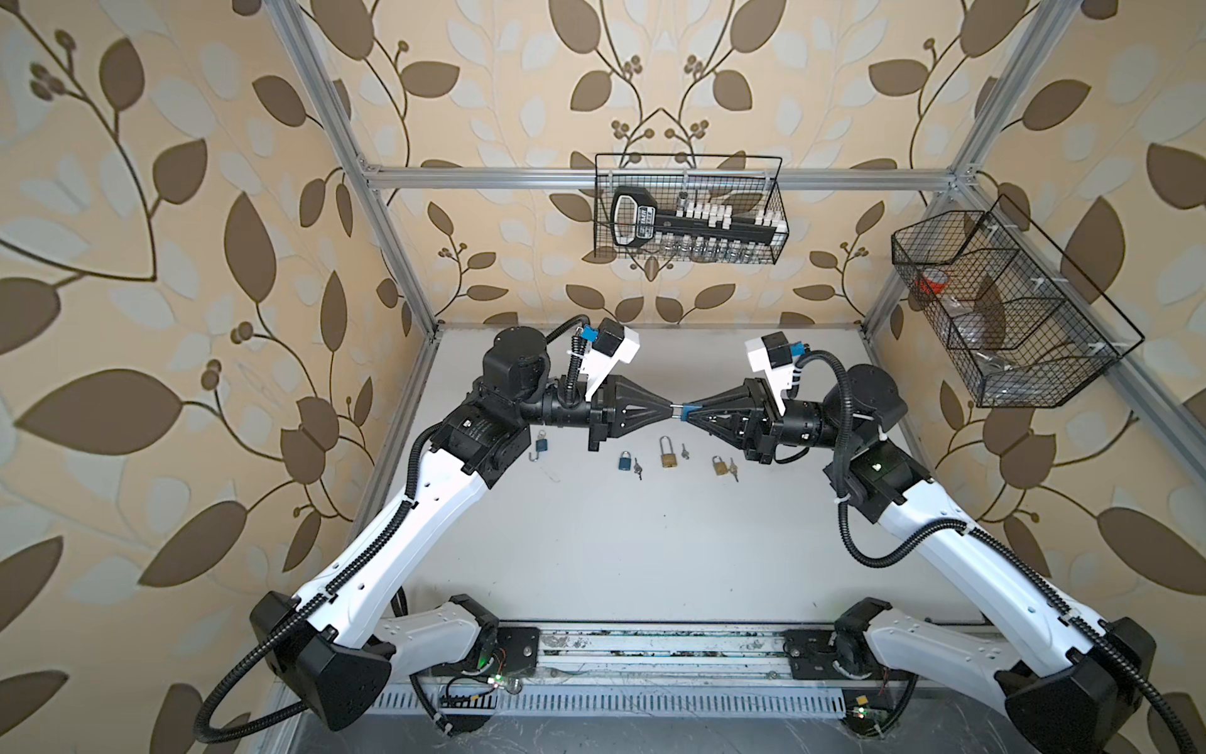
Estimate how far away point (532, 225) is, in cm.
104.1
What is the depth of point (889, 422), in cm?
47.3
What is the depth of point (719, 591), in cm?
82.4
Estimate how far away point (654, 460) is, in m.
0.980
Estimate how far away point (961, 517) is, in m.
0.476
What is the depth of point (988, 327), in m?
0.808
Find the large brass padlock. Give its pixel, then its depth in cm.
(669, 459), 97.5 cm
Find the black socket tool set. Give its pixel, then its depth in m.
(695, 229), 0.847 m
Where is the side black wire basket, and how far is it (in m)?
(992, 292), 0.818 m
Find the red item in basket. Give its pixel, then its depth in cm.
(934, 280), 89.5 cm
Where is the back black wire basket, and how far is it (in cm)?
(678, 208), 83.3 cm
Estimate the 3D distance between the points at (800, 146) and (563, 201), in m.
0.487
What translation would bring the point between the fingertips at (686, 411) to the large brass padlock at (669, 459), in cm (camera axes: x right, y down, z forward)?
1.9, 13.4, 40.0
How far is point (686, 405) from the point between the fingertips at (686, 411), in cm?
0.9
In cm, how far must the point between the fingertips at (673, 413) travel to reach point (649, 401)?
3.9
